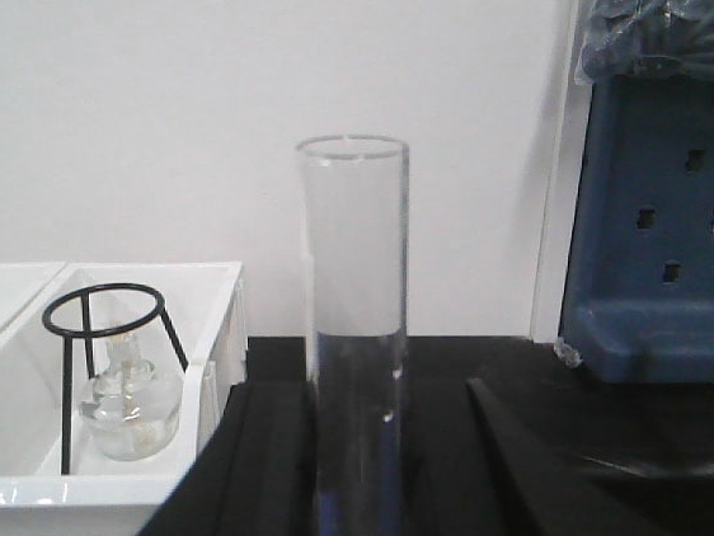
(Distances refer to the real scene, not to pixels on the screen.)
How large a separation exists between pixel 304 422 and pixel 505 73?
53.0 centimetres

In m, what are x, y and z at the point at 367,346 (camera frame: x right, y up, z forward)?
(0.002, -0.013, 0.105)

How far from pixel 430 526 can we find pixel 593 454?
0.472 m

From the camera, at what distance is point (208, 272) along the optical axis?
57.2 cm

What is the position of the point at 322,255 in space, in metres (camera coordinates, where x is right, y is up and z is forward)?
(-0.006, 0.002, 0.104)

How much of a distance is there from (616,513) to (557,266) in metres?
0.580

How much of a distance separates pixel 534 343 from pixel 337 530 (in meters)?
0.582

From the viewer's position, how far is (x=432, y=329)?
67.2 cm

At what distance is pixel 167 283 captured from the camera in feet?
1.877

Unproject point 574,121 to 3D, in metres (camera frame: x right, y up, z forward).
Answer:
(0.197, 0.133, 0.572)

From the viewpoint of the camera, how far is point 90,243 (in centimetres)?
63.4

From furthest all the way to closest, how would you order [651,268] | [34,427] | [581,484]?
[651,268] > [34,427] > [581,484]

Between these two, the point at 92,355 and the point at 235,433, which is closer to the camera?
the point at 235,433

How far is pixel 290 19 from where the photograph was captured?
55.2 cm

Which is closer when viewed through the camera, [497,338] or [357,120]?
[357,120]

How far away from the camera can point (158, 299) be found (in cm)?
46.9

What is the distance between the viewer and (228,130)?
23.19 inches

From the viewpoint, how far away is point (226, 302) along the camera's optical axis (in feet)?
1.633

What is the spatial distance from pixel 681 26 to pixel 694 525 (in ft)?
1.237

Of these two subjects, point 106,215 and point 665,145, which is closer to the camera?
point 665,145

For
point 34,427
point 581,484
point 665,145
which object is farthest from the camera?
point 665,145

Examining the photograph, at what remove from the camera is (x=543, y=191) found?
2.004 ft

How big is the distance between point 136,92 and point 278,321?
0.264m
